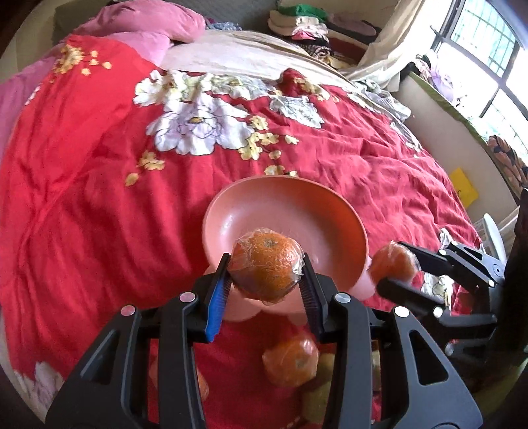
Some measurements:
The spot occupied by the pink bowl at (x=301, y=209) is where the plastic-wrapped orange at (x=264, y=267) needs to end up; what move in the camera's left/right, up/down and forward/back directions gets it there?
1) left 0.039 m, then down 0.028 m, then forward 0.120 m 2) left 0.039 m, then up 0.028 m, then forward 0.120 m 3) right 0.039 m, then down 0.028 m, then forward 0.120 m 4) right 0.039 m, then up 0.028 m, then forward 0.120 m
4
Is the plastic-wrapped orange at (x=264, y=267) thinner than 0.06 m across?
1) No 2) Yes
2
